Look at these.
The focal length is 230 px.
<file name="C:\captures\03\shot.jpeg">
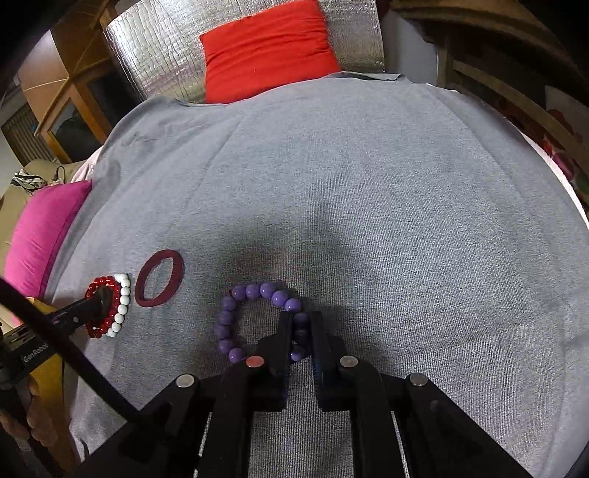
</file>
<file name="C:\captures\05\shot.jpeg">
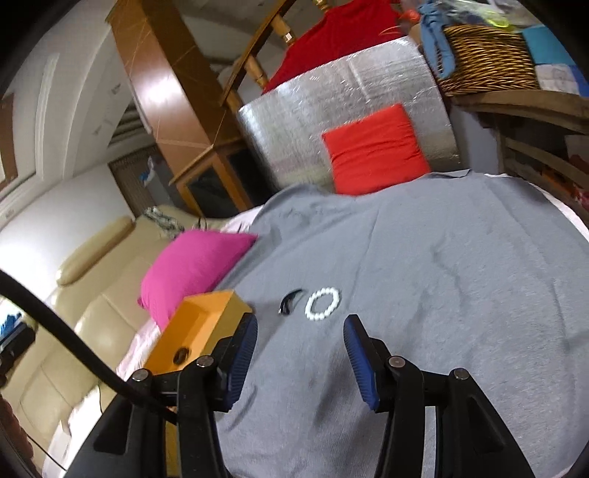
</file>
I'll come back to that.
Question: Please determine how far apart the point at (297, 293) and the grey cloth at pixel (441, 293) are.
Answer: ~26.7cm

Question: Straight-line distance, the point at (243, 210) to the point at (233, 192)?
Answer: ~11.0cm

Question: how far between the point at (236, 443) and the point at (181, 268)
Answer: ~51.3cm

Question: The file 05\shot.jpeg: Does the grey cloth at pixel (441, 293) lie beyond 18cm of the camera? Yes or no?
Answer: yes

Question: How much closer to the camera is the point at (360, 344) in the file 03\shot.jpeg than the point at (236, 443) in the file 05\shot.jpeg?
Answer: 10.5cm

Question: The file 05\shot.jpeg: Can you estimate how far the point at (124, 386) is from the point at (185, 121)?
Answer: ~128.0cm

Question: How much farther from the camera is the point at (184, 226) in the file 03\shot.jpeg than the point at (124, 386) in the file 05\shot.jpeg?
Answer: 14.4cm

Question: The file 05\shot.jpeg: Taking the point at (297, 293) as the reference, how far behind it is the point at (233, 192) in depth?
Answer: ~65.1cm

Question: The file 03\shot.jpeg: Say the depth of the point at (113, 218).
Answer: ~27.3cm

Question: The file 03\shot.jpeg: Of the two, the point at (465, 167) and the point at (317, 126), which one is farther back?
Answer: the point at (317, 126)

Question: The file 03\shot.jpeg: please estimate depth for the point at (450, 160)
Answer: ~16.9cm

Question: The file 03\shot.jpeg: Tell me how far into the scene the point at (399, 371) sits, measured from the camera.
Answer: ~10.2cm

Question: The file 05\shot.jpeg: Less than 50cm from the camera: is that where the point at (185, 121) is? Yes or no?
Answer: no

